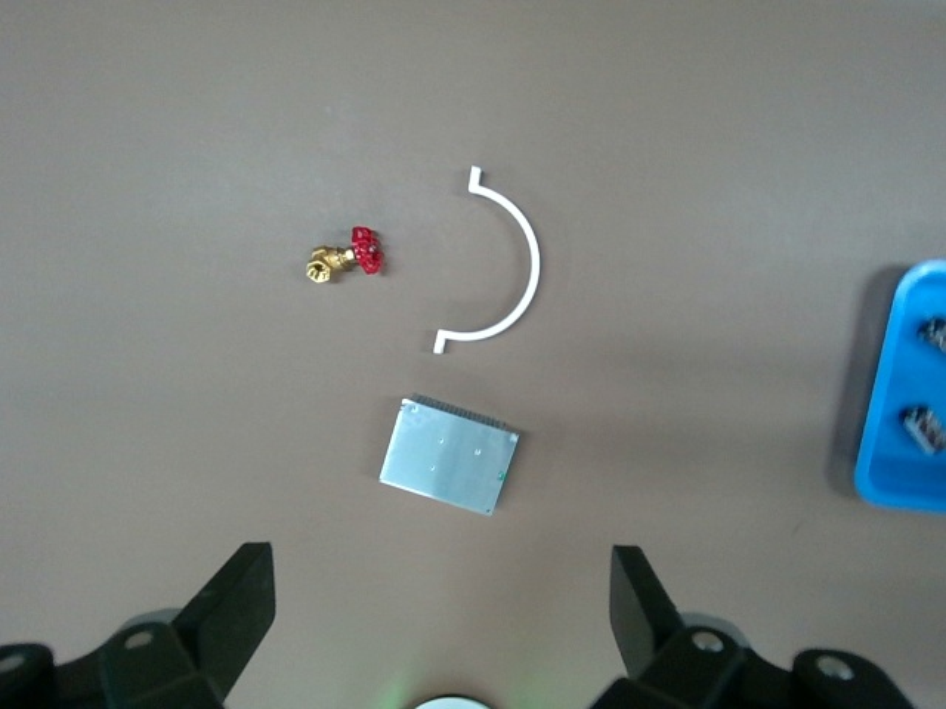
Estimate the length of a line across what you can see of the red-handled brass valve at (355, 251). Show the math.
Actual size ≈ 7.5 cm
Opposite edges: (310, 259), (380, 247)
Apparent size = sqrt((380 - 310)^2 + (259 - 247)^2) = 71 px
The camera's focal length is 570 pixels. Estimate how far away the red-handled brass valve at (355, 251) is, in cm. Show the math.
Distance = focal length * actual size / apparent size = 570 * 7.5 / 71 = 60.2 cm
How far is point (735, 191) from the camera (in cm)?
59.7
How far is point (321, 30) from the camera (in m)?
0.586
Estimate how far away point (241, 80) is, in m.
0.598
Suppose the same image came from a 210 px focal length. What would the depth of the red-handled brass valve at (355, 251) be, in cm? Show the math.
Distance = focal length * actual size / apparent size = 210 * 7.5 / 71 = 22.2 cm
